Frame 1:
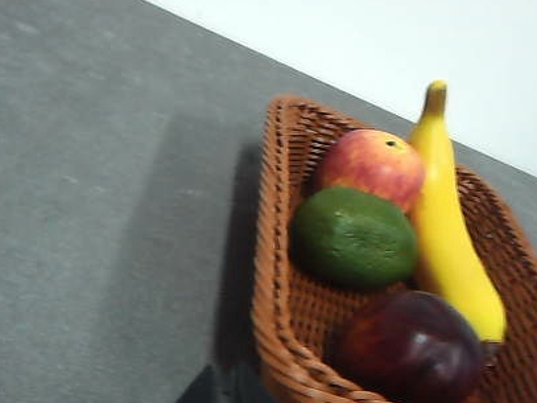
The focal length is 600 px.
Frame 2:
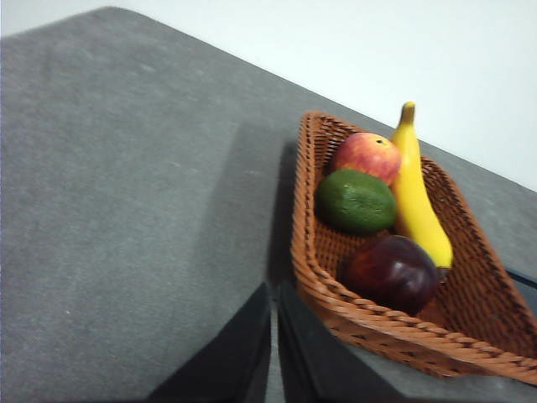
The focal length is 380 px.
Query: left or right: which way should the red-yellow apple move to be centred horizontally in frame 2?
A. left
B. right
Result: A
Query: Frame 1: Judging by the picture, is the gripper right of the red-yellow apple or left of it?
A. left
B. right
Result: A
